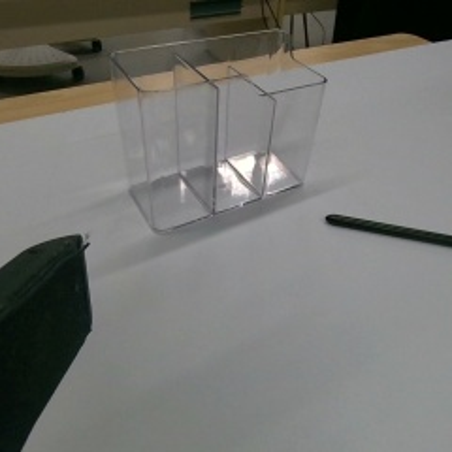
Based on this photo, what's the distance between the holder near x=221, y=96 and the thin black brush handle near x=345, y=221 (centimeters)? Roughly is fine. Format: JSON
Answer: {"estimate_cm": 13}
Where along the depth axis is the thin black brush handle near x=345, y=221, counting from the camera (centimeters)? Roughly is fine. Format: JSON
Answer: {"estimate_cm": 29}
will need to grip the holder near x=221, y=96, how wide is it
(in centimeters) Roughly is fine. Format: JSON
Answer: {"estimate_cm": 13}
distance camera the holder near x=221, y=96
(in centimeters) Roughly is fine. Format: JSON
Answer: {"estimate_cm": 23}
